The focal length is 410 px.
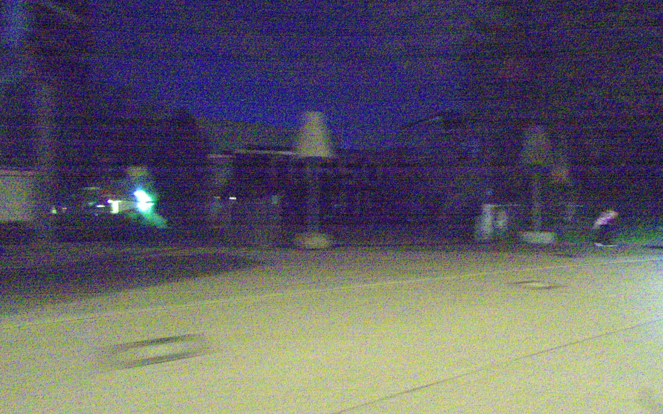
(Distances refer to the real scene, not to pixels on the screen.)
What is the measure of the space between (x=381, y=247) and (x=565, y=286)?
7.77 meters

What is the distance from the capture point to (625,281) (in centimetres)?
879

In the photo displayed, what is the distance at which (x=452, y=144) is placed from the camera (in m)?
32.8

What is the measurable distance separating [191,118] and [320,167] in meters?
19.6

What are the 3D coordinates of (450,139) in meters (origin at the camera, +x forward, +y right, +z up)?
(33.21, 9.67, 5.31)

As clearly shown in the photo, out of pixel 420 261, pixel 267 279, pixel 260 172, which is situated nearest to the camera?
pixel 267 279

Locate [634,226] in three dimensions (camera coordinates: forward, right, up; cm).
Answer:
(2164, 1596, -100)

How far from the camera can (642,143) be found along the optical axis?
22.3 meters

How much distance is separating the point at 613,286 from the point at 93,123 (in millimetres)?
20957

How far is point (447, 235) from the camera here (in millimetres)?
23215

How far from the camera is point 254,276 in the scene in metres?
8.52

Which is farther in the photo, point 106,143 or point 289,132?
point 289,132

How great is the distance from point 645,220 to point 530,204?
6648mm

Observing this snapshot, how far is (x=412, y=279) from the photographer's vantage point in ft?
27.9

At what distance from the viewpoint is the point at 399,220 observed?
141 ft

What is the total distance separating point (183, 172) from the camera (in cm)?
4031

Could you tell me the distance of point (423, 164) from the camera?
127ft

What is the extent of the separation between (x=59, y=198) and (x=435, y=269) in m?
23.0

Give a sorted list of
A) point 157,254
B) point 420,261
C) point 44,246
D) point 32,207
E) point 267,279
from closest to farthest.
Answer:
1. point 267,279
2. point 420,261
3. point 157,254
4. point 44,246
5. point 32,207

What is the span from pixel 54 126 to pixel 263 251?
38.2 ft

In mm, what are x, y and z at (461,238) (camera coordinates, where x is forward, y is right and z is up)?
(20660, 6552, -1547)

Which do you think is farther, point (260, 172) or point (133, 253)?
point (260, 172)

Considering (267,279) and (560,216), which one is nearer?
(267,279)
